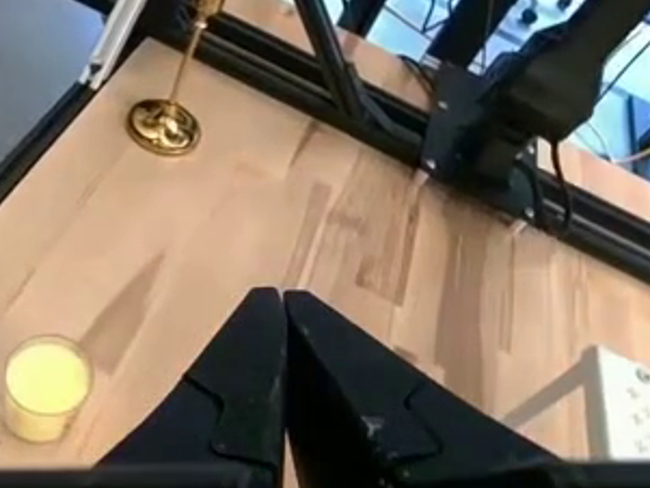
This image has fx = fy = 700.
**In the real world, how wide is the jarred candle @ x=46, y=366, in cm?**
4.6

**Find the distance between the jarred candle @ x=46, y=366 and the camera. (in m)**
0.409

